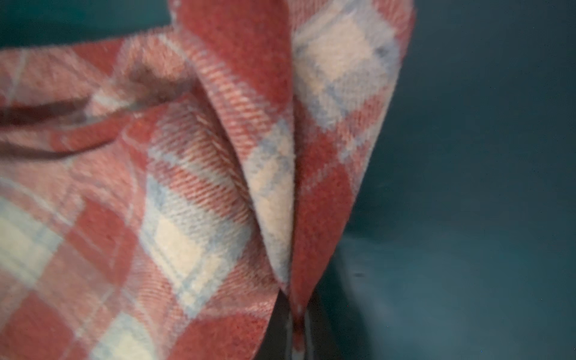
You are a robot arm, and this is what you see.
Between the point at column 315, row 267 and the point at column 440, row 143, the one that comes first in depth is the point at column 315, row 267.
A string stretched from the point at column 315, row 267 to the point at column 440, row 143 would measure 9.1 centimeters.
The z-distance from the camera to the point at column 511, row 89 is 10.1 centimeters.
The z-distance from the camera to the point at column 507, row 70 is 10.1 centimeters.
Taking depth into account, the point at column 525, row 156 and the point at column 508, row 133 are 1.4 centimeters apart.
